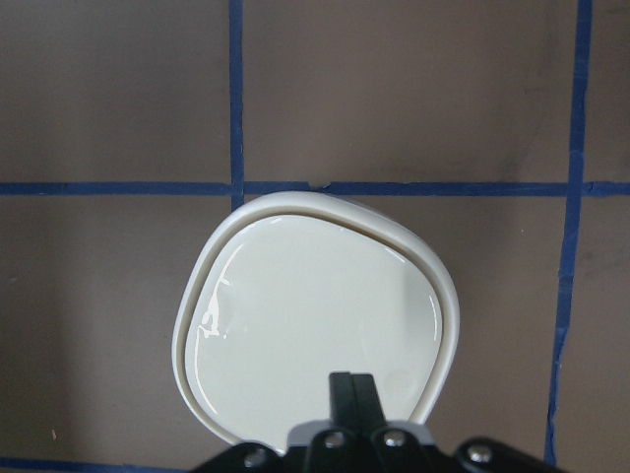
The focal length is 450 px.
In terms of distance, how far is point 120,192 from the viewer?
35.1 centimetres

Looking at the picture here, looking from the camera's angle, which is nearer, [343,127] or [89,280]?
[343,127]

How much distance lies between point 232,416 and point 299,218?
10.2 cm

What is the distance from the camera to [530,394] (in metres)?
0.342

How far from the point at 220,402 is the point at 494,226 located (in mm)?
223

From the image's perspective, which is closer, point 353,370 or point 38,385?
point 353,370

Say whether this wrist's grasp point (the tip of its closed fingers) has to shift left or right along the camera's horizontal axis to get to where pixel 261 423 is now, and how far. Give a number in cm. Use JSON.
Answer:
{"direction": "left", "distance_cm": 3.9}

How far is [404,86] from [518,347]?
20.9cm

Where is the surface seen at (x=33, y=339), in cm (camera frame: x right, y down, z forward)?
(-23.8, 8.8, 37.6)

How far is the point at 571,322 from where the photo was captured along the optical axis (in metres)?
0.332

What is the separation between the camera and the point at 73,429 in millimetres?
384

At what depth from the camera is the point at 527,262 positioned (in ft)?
1.081

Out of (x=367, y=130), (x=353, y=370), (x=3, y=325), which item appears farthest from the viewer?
(x=3, y=325)

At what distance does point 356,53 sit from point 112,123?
0.190 m

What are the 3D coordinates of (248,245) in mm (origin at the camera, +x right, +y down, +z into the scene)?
(-33, 6, 207)

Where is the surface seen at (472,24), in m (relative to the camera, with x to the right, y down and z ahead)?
(0.104, -0.144, 0.311)

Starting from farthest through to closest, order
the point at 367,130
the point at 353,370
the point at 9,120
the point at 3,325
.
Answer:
the point at 3,325 > the point at 9,120 > the point at 367,130 > the point at 353,370

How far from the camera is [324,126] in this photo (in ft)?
1.084

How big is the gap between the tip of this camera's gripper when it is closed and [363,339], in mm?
51

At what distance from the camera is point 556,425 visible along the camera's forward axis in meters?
0.343

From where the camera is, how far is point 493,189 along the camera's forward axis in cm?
32.5

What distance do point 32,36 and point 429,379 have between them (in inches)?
14.43

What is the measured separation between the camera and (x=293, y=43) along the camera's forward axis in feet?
1.063

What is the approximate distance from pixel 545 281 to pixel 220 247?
0.243 m

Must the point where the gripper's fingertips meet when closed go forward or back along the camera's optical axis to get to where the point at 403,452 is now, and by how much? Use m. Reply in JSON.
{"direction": "back", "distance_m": 0.051}

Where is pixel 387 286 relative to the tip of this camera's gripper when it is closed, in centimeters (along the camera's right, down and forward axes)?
(1.9, -3.6, 4.4)

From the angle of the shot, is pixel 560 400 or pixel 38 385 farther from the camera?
pixel 38 385
